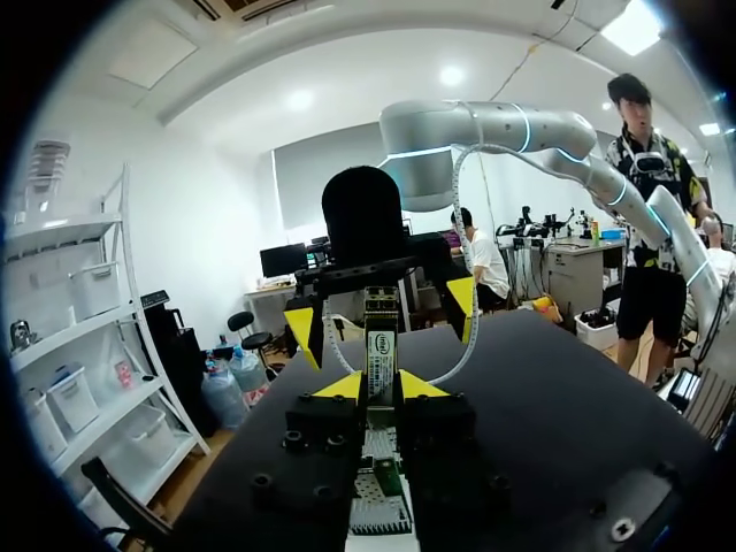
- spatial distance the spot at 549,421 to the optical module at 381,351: 29.6 centimetres
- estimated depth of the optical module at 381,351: 12.0 centimetres
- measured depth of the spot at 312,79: 158.4 centimetres
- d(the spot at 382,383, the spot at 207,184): 275.1 centimetres
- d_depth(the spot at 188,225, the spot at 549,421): 142.2 centimetres
